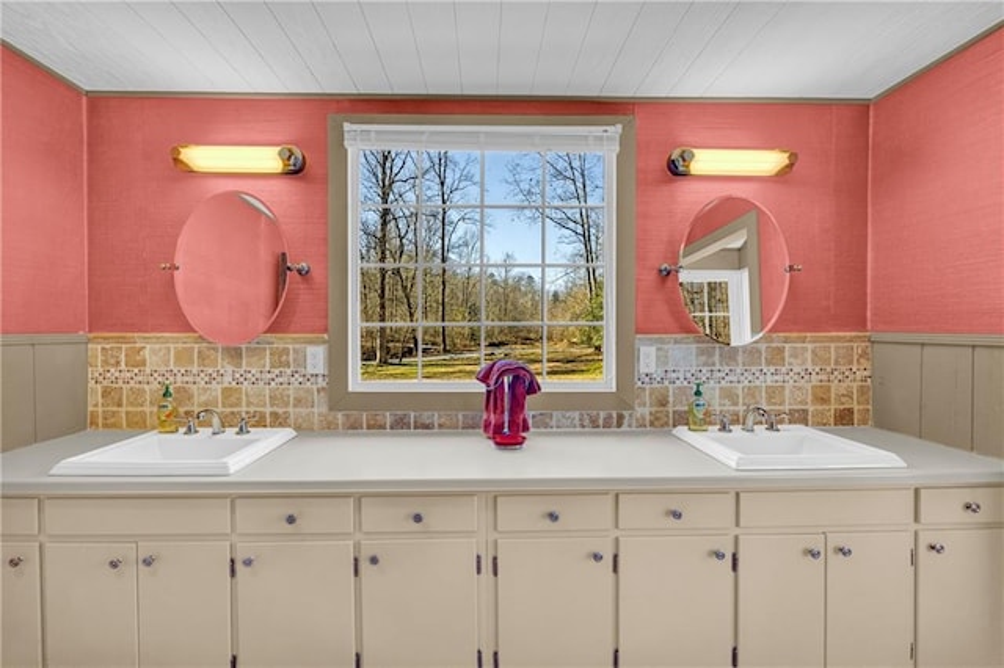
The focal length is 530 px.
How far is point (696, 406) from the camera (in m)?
2.334
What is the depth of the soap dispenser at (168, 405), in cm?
230.3
